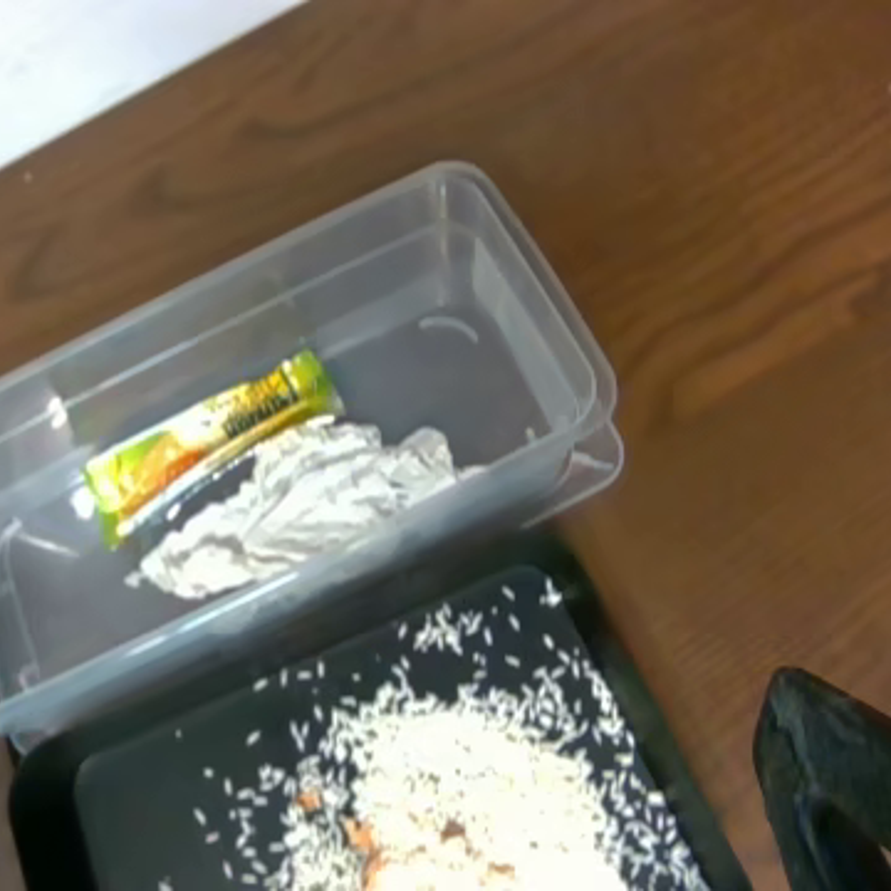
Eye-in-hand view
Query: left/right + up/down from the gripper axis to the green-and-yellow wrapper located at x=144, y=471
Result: left 10.4 centimetres; down 10.8 centimetres
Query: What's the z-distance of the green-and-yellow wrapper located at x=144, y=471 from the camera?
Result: 40.0 centimetres
